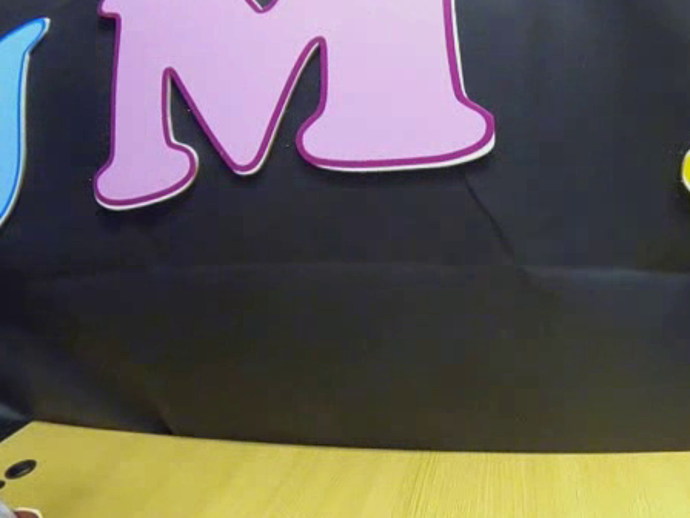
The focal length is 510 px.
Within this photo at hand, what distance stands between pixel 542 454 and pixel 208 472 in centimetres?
36.6

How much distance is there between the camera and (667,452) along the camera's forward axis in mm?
384

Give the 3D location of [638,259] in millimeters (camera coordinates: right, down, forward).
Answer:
(229, -11, 345)

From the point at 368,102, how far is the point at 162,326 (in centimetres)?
31.9

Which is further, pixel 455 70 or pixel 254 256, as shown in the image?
pixel 254 256

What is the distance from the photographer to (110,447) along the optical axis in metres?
0.57

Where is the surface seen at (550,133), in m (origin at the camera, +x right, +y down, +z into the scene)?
(0.145, -0.115, 0.341)

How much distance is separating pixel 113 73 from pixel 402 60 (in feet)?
0.89

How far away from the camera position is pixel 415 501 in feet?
1.28

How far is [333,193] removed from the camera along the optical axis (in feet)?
1.31

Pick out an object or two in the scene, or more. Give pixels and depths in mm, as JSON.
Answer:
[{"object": "worktop", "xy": [502, 515], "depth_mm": 346}]

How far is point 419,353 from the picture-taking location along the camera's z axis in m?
0.43

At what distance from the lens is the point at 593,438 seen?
0.41 m

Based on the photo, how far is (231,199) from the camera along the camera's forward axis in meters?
0.42

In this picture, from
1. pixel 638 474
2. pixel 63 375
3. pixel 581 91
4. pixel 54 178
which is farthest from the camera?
pixel 63 375

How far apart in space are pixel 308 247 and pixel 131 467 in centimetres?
37.5

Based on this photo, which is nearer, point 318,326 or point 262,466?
point 318,326

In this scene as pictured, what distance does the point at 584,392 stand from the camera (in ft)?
1.29
